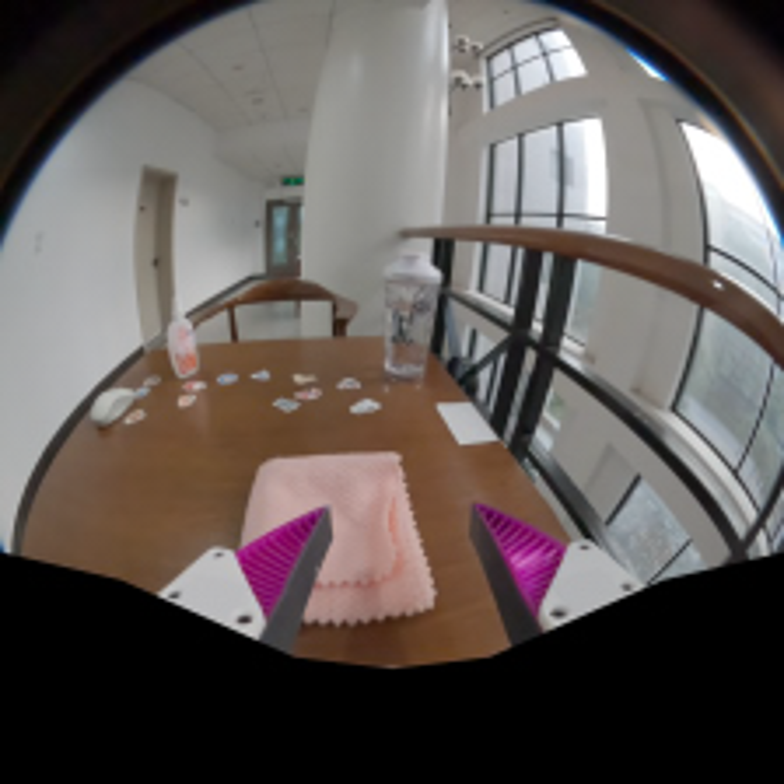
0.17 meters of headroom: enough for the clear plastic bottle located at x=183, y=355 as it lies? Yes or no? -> yes
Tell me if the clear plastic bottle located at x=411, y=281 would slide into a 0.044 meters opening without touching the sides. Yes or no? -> no
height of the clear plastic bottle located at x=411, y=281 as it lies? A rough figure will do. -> It's 0.20 meters tall.
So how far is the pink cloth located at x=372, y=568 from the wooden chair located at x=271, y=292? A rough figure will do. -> Approximately 1.16 meters.
